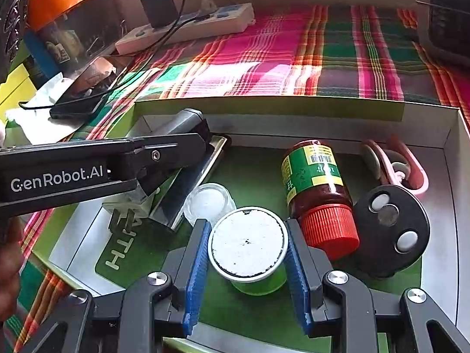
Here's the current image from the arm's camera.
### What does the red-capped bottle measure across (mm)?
30 millimeters or so.

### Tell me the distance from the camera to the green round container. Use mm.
107 millimeters or so.

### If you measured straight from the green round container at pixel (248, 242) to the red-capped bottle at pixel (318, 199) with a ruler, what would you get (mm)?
Estimated: 36 millimeters.

